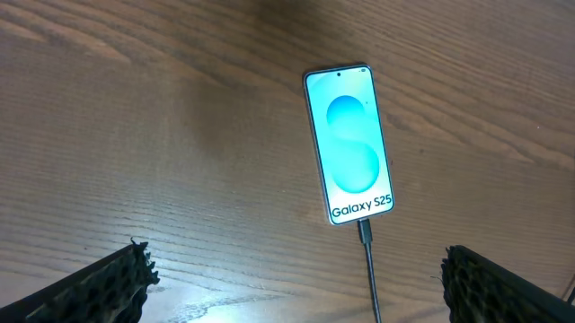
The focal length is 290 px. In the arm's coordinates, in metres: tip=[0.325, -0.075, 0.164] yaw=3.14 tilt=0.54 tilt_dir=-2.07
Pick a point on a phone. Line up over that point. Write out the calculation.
Phone: pixel (340, 88)
Where the gripper would land: (235, 201)
Gap right in the picture ≈ 0.094 m
Gap up in the picture ≈ 0.105 m
Picture right, in the arm's axes = (cos(yaw), sin(yaw)) = (cos(3.14), sin(3.14)) = (-1.000, 0.002)
Picture up, in the arm's axes = (-sin(yaw), cos(yaw)) = (-0.002, -1.000)
Move = gap right × picture right + gap up × picture up = 0.094 × (-1.000, 0.002) + 0.105 × (-0.002, -1.000) = (-0.094, -0.105) m
New position = tip + move = (0.325, -0.075) + (-0.094, -0.105) = (0.231, -0.180) m
Length of the move = √((-0.094)² + (-0.105)²) = 0.141 m
Lined up before the move (within 0.02 m)? 0.141 ≥ 0.02, so no
